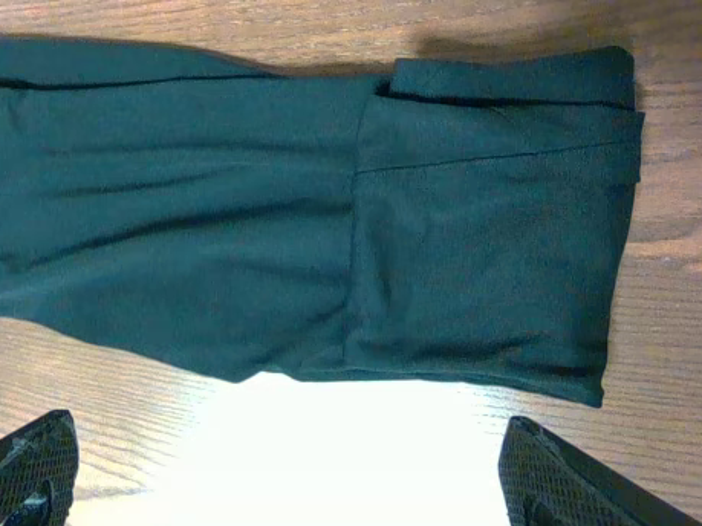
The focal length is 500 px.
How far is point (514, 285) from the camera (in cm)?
25.5
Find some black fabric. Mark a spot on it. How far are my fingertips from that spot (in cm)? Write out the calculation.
Where the fingertips would meet: pixel (288, 455), depth ≈ 9.5 cm
Black fabric: pixel (234, 219), depth ≈ 30.8 cm
Ahead = object depth - fingertip depth = 30.8 - 9.5 = 21.3 cm
Right of the fingertips ≈ -3.3 cm
Down from the fingertips ≈ -6.8 cm
Distance = √(ahead² + right² + down²) = √(21.3² + (-3.3)² + (-6.8)²) = 22.6 cm
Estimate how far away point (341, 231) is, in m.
0.285
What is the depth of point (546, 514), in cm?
8.2
